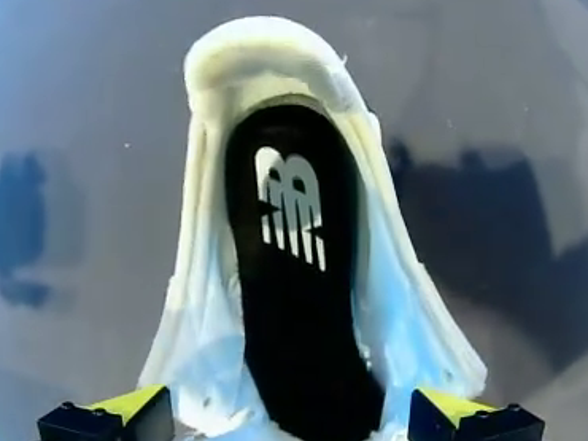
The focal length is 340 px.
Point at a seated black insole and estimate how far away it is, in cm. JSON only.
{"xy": [290, 167], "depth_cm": 15.1}
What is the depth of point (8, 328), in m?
0.241
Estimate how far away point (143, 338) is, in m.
0.220
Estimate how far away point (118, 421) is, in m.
0.071
